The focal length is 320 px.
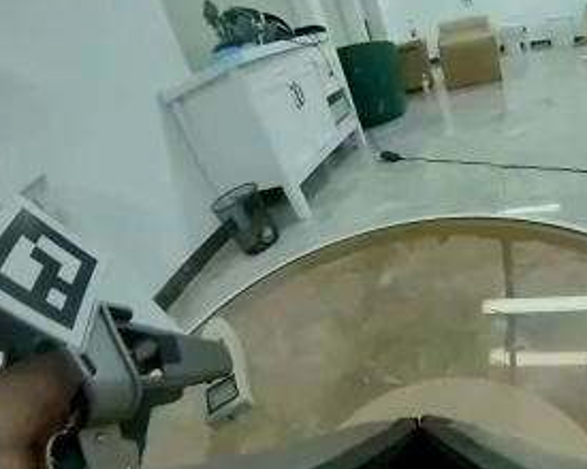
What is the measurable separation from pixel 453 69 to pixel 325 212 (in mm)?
2292

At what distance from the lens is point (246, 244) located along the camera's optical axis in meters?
1.582

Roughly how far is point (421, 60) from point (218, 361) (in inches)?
139.55

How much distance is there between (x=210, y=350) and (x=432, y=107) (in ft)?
9.093

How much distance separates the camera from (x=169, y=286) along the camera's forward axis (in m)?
1.553

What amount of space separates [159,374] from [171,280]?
144.8 centimetres

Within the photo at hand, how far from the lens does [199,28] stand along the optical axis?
6.324 ft

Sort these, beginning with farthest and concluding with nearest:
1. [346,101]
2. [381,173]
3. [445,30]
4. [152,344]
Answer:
[445,30] > [346,101] > [381,173] > [152,344]

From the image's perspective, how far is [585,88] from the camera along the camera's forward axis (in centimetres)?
165.6

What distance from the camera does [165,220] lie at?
5.158 ft

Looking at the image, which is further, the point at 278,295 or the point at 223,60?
the point at 223,60

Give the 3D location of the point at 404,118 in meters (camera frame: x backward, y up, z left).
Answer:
(-2.467, 0.972, -0.848)

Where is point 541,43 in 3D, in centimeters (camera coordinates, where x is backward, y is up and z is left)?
(-379.8, 332.1, -369.2)

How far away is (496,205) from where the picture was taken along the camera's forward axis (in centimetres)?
102.0

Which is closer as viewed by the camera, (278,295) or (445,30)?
(278,295)

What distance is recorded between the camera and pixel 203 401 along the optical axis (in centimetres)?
27.3

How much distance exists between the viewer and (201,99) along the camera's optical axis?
1.480m

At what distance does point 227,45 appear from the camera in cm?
146.4

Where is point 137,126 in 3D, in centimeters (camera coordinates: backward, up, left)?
(-148.1, 47.1, 71.3)

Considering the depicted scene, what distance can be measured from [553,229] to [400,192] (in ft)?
3.998

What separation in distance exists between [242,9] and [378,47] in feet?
3.398

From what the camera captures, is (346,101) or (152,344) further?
(346,101)

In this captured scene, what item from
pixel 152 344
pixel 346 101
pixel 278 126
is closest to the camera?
pixel 152 344
